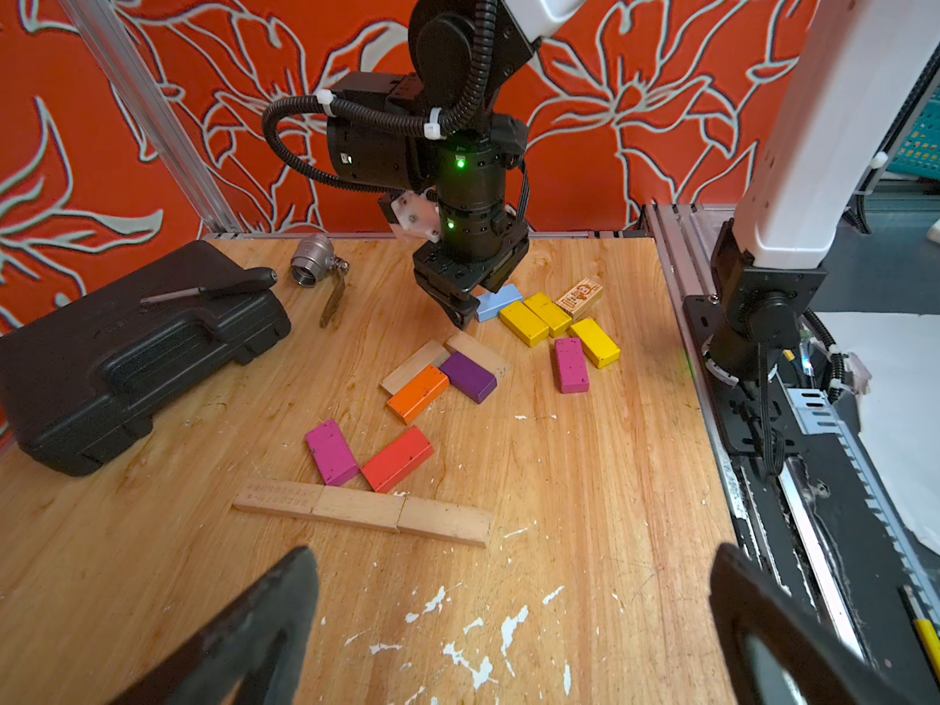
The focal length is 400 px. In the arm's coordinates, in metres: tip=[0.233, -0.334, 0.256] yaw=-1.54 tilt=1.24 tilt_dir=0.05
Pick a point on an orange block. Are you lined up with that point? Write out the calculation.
Orange block: at (418, 393)
Spot straight below the gripper: (540, 683)
Gap right in the picture ~ -0.114 m
Gap up in the picture ~ 0.221 m
Picture right, in the arm's axes = (cos(yaw), sin(yaw)) = (cos(-1.54), sin(-1.54)) = (0.031, -1.000)
Picture up, in the arm's axes = (-sin(yaw), cos(yaw)) = (1.000, 0.031)
Move = gap right * picture right + gap up * picture up = -0.114 * (0.031, -1.000) + 0.221 * (1.000, 0.031) = (0.217, 0.121) m
Target = tip + move = (0.233, -0.334) + (0.217, 0.121) = (0.450, -0.213) m
Length of the move = sqrt(0.217**2 + 0.121**2) = 0.248 m
Lined up (within 0.02 m)? 0.248 >= 0.02, so no
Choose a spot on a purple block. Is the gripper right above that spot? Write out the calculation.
Purple block: at (468, 376)
Spot straight below the gripper: (540, 683)
Gap right in the picture ~ -0.063 m
Gap up in the picture ~ 0.239 m
Picture right, in the arm's axes = (cos(yaw), sin(yaw)) = (cos(-1.54), sin(-1.54)) = (0.031, -1.000)
Picture up, in the arm's axes = (-sin(yaw), cos(yaw)) = (1.000, 0.031)
Move = gap right * picture right + gap up * picture up = -0.063 * (0.031, -1.000) + 0.239 * (1.000, 0.031) = (0.237, 0.070) m
Target = tip + move = (0.233, -0.334) + (0.237, 0.070) = (0.470, -0.264) m
Length of the move = sqrt(0.237**2 + 0.070**2) = 0.247 m
Lined up (within 0.02 m)? 0.247 >= 0.02, so no
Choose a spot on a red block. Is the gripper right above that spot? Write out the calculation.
Red block: at (397, 458)
Spot straight below the gripper: (540, 683)
Gap right in the picture ~ -0.123 m
Gap up in the picture ~ 0.152 m
Picture right, in the arm's axes = (cos(yaw), sin(yaw)) = (cos(-1.54), sin(-1.54)) = (0.031, -1.000)
Picture up, in the arm's axes = (-sin(yaw), cos(yaw)) = (1.000, 0.031)
Move = gap right * picture right + gap up * picture up = -0.123 * (0.031, -1.000) + 0.152 * (1.000, 0.031) = (0.148, 0.128) m
Target = tip + move = (0.233, -0.334) + (0.148, 0.128) = (0.381, -0.206) m
Length of the move = sqrt(0.148**2 + 0.128**2) = 0.196 m
Lined up (within 0.02 m)? 0.196 >= 0.02, so no
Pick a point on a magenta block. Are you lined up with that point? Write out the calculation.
Magenta block: at (332, 452)
Spot straight below the gripper: (540, 683)
Gap right in the picture ~ -0.186 m
Gap up in the picture ~ 0.160 m
Picture right, in the arm's axes = (cos(yaw), sin(yaw)) = (cos(-1.54), sin(-1.54)) = (0.031, -1.000)
Picture up, in the arm's axes = (-sin(yaw), cos(yaw)) = (1.000, 0.031)
Move = gap right * picture right + gap up * picture up = -0.186 * (0.031, -1.000) + 0.160 * (1.000, 0.031) = (0.154, 0.191) m
Target = tip + move = (0.233, -0.334) + (0.154, 0.191) = (0.387, -0.143) m
Length of the move = sqrt(0.154**2 + 0.191**2) = 0.245 m
Lined up (within 0.02 m)? 0.245 >= 0.02, so no
